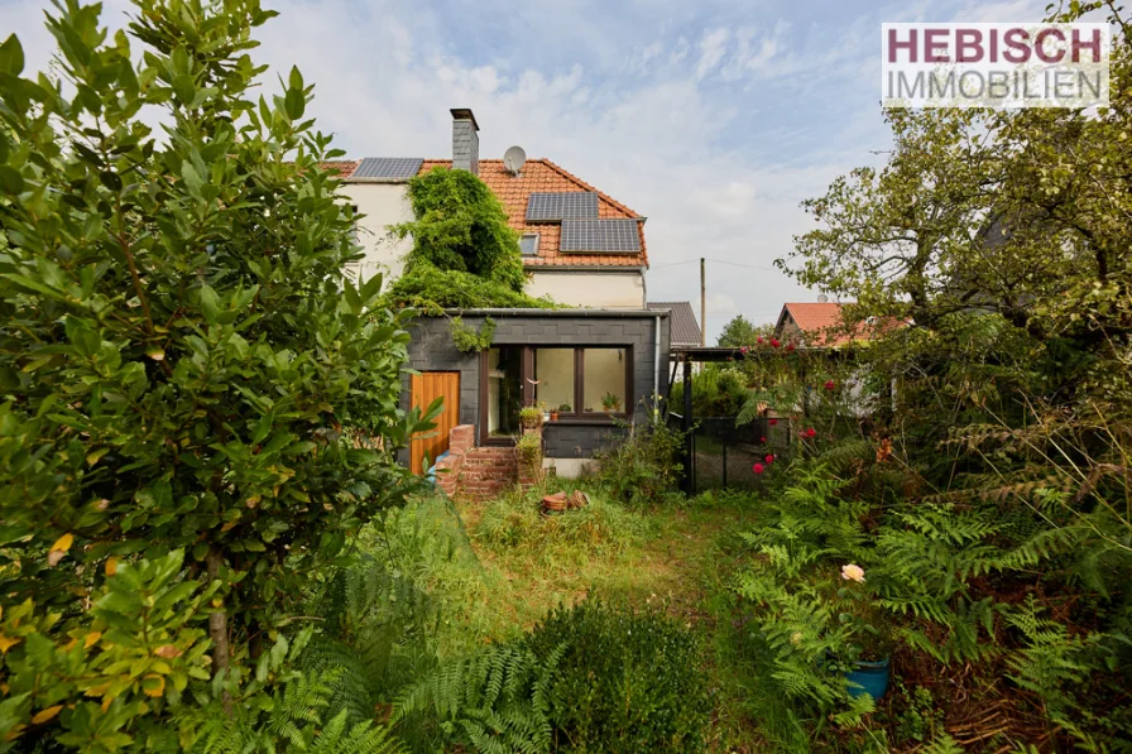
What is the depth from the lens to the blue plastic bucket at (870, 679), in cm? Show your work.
Edge pixels: (845, 678), (889, 678)
Physical size parallel to the image plane ≈ 24.6 cm
Size in pixels = 889 − 845 = 44 px
Focal length ≈ 470 px
Distance = focal length × physical size ÷ size in pixels = 470 × 24.6 ÷ 44 = 262.8 cm
